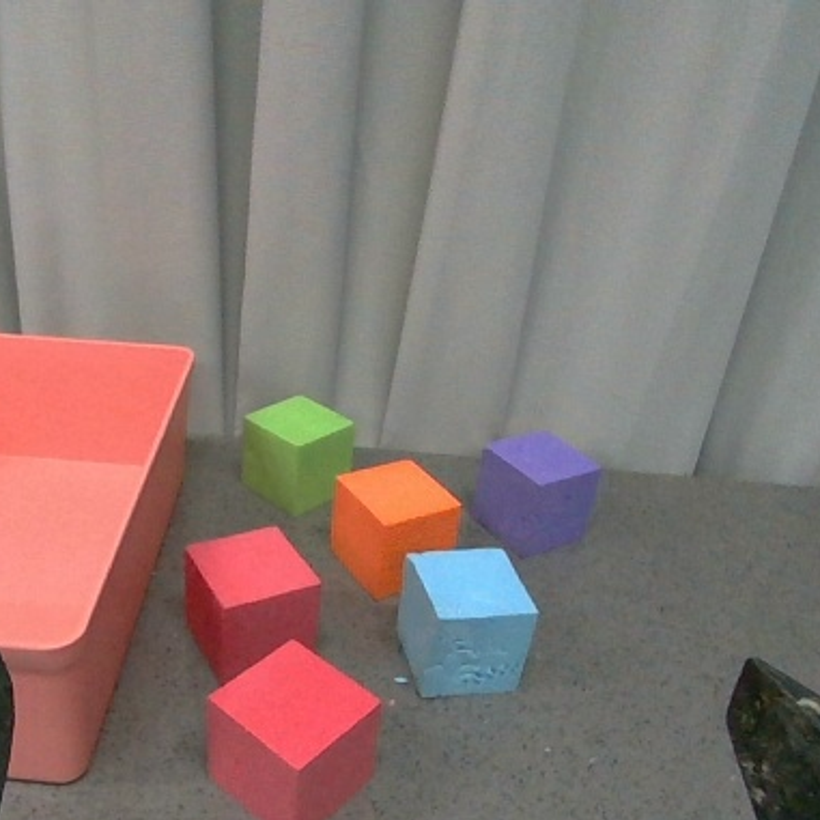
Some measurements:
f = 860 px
Measured from the blue block near 465,618, is the purple cube near 536,485 up or down in the camera frame?
=> up
Would the purple cube near 536,485 be narrow enough for fingers opened to 6.2 centimetres?
=> no
The blue block near 465,618 narrower than 4 centimetres?
=> no
If the camera stays put, does the purple cube near 536,485 need to go right or left to end up horizontally centred?
=> left
